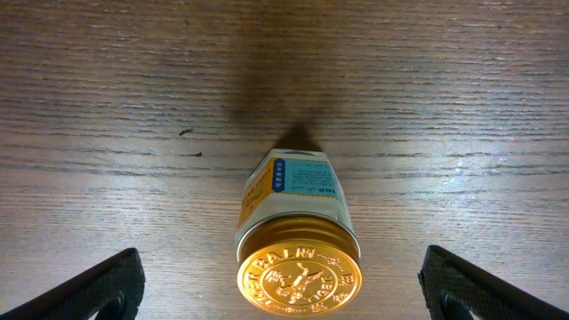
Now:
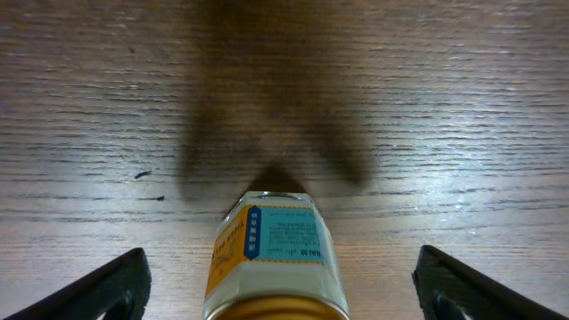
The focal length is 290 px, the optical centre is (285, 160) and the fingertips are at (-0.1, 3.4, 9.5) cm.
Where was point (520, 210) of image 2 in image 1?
[515, 175]
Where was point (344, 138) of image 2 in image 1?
[356, 101]
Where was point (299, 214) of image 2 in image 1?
[317, 165]
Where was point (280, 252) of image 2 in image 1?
[302, 188]
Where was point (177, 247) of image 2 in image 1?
[209, 203]
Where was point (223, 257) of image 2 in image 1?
[253, 197]
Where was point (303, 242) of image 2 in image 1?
[321, 183]
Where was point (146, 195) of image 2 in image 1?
[186, 151]
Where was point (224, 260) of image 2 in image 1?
[254, 199]
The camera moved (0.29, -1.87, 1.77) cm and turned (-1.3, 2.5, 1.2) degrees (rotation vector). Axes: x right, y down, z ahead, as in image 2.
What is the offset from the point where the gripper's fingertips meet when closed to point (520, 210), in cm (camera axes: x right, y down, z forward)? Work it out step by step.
Same point in image 1: (515, 175)
Lens distortion: small
Without the rotation = (515, 175) rotated by (1.3, -2.5, -1.2) degrees = (495, 163)
Parallax in y = 163 - 210 = -47 px
Pixels from centre = 163 - 160 = 3 px
Depth = (focal length * move down - pixels from centre * move ahead) / parallax = (290 * (-1.87) - 3 * 1.77) / (-47) = (-542.3 - 5.31) / (-47) = -547.61 / (-47) = 11.7 cm
Right of the camera = (x - centre x) * depth / focal length = (520 - 285) * 11.7 / 290 = 9.5 cm
Down from the camera = (y - centre y) * depth / focal length = (210 - 160) * 11.7 / 290 = 2.0 cm
Offset = (right, down, depth) - fingertips = (9.5, 2.0, 11.7) - (-0.1, 3.4, 9.5) = (9.6, -1.4, 2.2) cm
Between the fingers? no
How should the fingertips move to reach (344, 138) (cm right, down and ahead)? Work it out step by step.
Same point in image 1: (356, 101)
Lens distortion: small
Without the rotation = (356, 101) rotated by (1.3, -2.5, -1.2) degrees = (342, 93)
Parallax in y = 93 - 138 = -45 px
Pixels from centre = 93 - 160 = -67 px
Depth = (focal length * move down - pixels from centre * move ahead) / parallax = (290 * (-1.87) - (-67) * 1.77) / (-45) = (-542.3 - (-118.59)) / (-45) = -423.71 / (-45) = 9.4 cm
Right of the camera = (x - centre x) * depth / focal length = (344 - 285) * 9.4 / 290 = 1.9 cm
Down from the camera = (y - centre y) * depth / focal length = (138 - 160) * 9.4 / 290 = -0.7 cm
Offset = (right, down, depth) - fingertips = (1.9, -0.7, 9.4) - (-0.1, 3.4, 9.5) = (2.0, -4.1, -0.1) cm
Between the fingers? no
